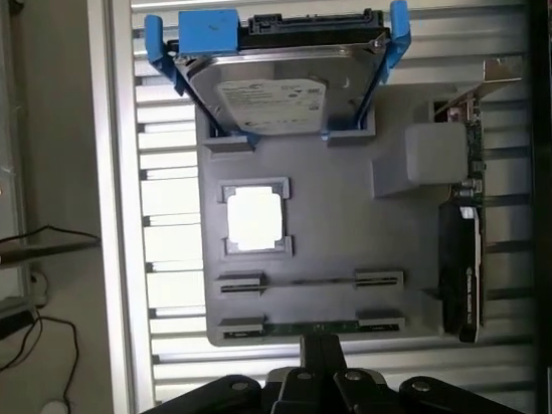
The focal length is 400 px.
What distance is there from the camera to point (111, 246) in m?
0.341

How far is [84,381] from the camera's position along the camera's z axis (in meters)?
1.238

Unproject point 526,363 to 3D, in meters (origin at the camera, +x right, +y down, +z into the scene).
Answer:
(0.212, 0.132, 0.318)

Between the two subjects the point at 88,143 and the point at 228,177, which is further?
the point at 88,143

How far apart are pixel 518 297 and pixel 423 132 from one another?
0.220 m

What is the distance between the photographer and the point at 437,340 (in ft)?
1.065

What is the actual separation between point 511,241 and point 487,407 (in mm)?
278

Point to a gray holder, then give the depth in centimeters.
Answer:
[326,215], 32.2 centimeters

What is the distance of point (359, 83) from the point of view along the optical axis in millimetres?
218

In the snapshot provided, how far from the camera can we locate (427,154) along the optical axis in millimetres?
184

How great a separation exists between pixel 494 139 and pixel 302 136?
0.161 metres

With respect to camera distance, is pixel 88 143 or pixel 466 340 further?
pixel 88 143

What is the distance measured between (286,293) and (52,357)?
4.068 ft

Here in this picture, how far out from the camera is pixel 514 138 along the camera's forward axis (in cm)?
32.3

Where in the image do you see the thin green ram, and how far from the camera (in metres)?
(282,329), 0.319 metres

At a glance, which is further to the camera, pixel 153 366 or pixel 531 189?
pixel 153 366

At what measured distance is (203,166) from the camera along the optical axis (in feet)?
1.087

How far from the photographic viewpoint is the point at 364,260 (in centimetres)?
31.9

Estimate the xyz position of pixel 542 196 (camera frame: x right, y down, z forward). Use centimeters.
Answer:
(21.1, -0.8, 30.4)
